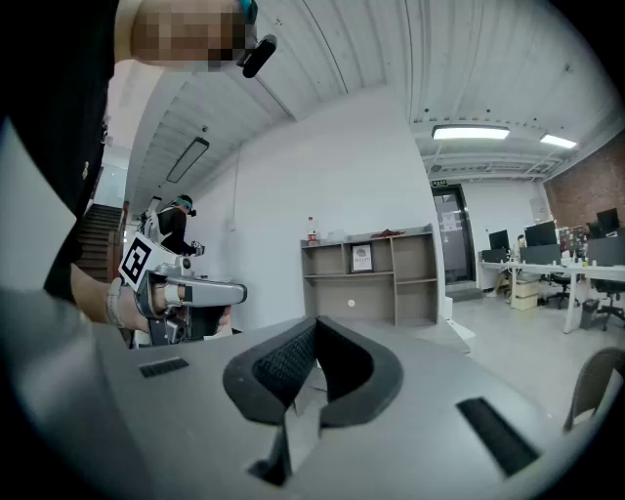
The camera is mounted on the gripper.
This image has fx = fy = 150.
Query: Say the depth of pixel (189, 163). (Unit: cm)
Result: Roughly 147.3 centimeters
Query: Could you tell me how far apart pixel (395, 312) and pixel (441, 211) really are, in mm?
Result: Roughly 3633 millimeters
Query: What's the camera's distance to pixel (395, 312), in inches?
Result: Roughly 31.5 inches
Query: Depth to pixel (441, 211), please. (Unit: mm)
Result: Roughly 2939 millimeters
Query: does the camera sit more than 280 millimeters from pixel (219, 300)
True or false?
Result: False
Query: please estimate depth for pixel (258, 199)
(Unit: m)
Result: Roughly 1.517 meters
